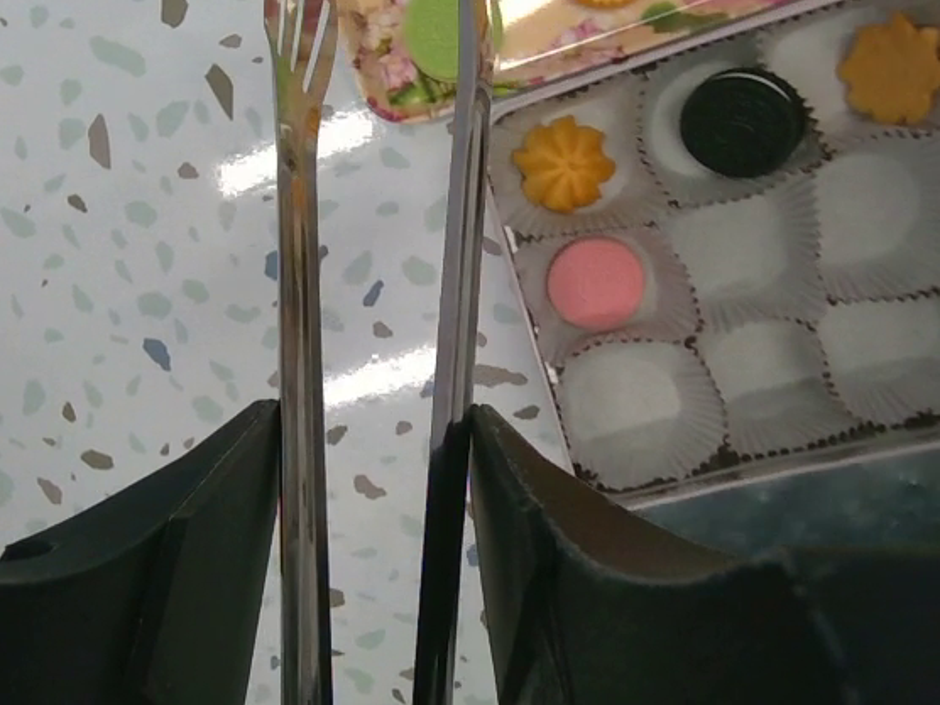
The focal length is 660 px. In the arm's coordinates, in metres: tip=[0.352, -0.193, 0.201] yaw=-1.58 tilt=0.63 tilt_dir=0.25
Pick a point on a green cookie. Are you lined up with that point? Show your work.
Green cookie: at (433, 27)
Where the gripper would land if lowered vertically: (458, 267)
Gap right in the image ≈ -0.012 m
Gap up in the image ≈ 0.111 m
Image right, in the arm's axes = (cos(yaw), sin(yaw)) = (cos(-1.58), sin(-1.58)) = (-0.009, -1.000)
Image up, in the arm's axes = (-sin(yaw), cos(yaw)) = (1.000, -0.009)
Move = gap right * image right + gap up * image up = -0.012 * (-0.009, -1.000) + 0.111 * (1.000, -0.009) = (0.111, 0.011) m
Goal = tip + move = (0.352, -0.193) + (0.111, 0.011) = (0.463, -0.182) m
Distance to move = sqrt(0.111^2 + 0.011^2) = 0.112 m
Lined up (within 0.02 m)? 0.112 >= 0.02, so no
